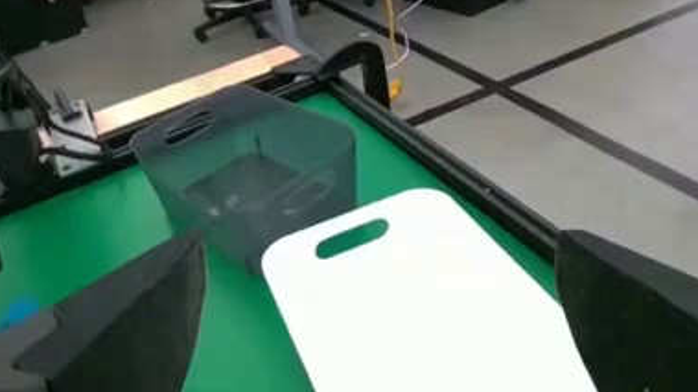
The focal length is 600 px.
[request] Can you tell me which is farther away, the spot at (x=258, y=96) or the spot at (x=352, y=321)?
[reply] spot at (x=258, y=96)
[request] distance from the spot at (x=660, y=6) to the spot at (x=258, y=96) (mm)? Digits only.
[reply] 2812
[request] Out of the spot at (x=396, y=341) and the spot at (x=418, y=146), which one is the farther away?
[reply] spot at (x=418, y=146)
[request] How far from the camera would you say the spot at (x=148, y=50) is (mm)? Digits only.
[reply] 3288
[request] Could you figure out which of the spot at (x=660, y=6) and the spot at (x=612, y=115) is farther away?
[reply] spot at (x=660, y=6)
